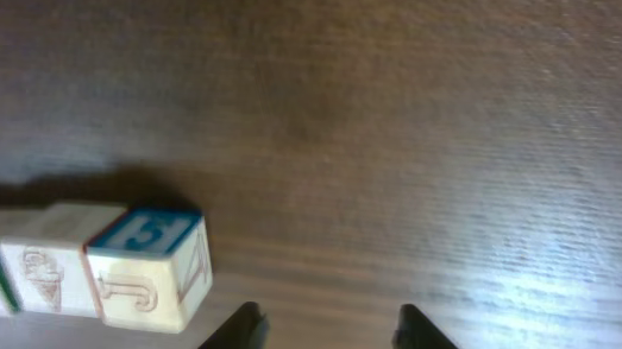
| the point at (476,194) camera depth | 13 cm. |
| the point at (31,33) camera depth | 13 cm. |
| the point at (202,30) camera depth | 12 cm. |
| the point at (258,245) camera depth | 15 cm. |
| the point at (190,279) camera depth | 14 cm. |
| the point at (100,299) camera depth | 13 cm. |
